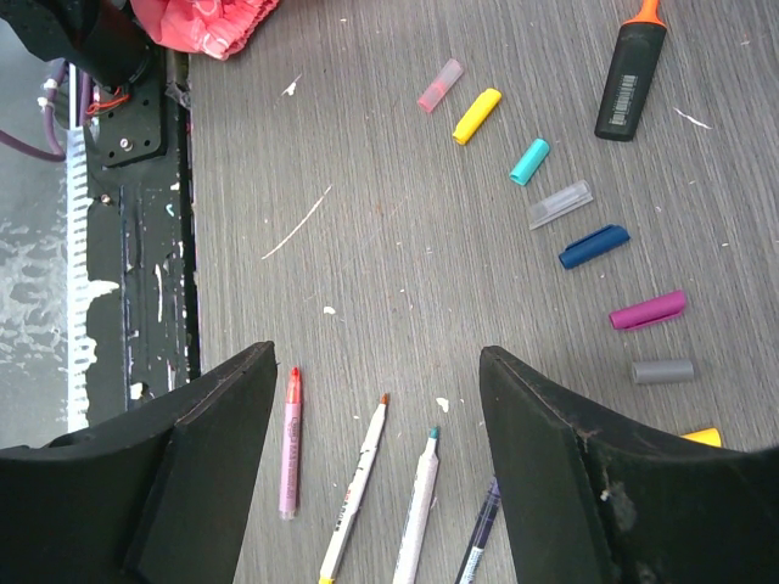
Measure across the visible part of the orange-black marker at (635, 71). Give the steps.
Physical size ≈ 2.7 cm
Edges: (610, 64), (652, 76)
Apparent size = sqrt((652 - 610)^2 + (76 - 64)^2) = 44 px
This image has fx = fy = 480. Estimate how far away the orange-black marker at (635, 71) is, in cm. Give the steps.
Depth = focal length * physical size / apparent size = 480 * 2.7 / 44 = 29.5 cm
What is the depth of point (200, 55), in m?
0.430
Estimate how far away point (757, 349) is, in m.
0.271
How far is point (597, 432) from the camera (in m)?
0.078
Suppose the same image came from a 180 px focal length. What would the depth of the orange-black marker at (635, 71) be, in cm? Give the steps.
Depth = focal length * physical size / apparent size = 180 * 2.7 / 44 = 11.0 cm
